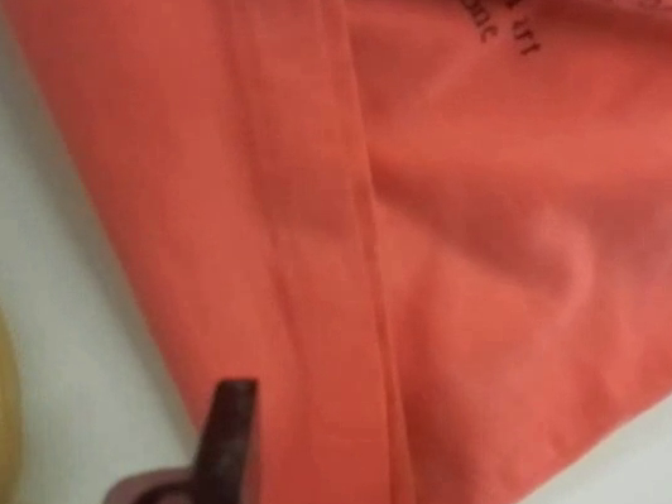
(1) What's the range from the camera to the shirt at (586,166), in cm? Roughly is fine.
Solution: 21 centimeters.
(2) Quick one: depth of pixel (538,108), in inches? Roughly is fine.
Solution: 9 inches.
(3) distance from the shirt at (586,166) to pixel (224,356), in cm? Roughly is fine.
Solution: 9 centimeters.
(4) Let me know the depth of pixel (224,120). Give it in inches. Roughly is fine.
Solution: 8 inches.
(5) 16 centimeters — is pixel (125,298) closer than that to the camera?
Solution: No.
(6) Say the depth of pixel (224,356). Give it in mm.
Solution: 214 millimeters.
